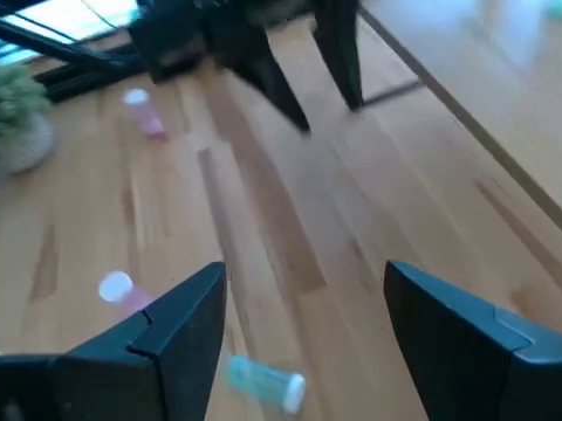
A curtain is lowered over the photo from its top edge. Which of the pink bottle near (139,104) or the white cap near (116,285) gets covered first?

the pink bottle

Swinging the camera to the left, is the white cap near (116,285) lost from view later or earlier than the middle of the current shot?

later

